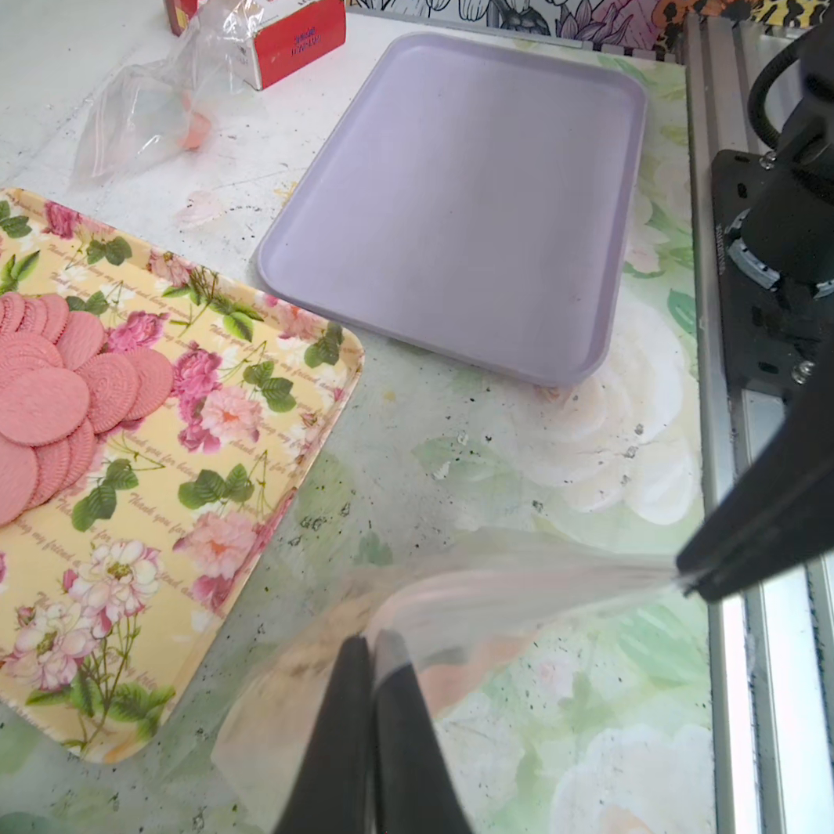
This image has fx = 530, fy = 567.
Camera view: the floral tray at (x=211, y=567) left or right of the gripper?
Left.

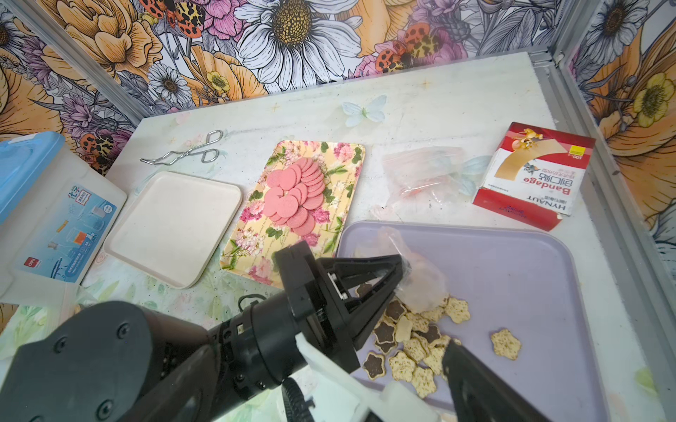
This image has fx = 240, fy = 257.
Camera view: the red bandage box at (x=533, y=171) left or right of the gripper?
Right.

